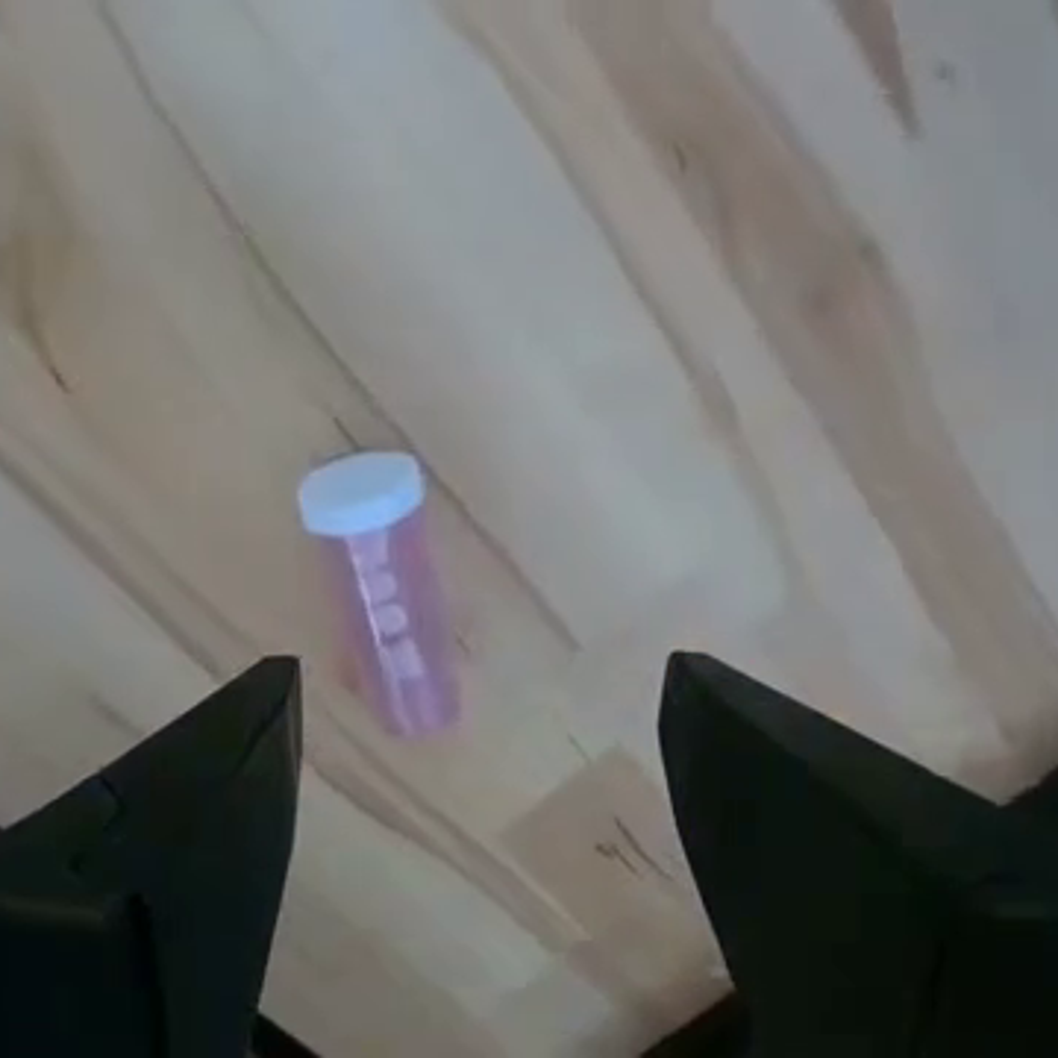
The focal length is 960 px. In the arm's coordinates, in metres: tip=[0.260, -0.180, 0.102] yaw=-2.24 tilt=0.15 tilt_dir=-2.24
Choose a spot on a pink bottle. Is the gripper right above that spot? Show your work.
Pink bottle: pixel (383, 601)
Going straight down, the gripper lands at: (368, 446)
Error right in the picture ≈ 0.003 m
Error up in the picture ≈ -0.038 m
Picture right, in the arm's axes = (cos(yaw), sin(yaw)) = (cos(-2.24), sin(-2.24)) = (-0.620, -0.784)
Picture up, in the arm's axes = (-sin(yaw), cos(yaw)) = (0.784, -0.620)
Move = error right · picture right + error up · picture up = 0.003 · (-0.620, -0.784) + (-0.038) · (0.784, -0.620) = (-0.032, 0.021) m
Goal = tip + move = (0.260, -0.180) + (-0.032, 0.021) = (0.228, -0.159) m
Length of the move = √((-0.032)² + 0.021²) = 0.038 m
Lined up (within 0.02 m)? 0.038 ≥ 0.02, so no
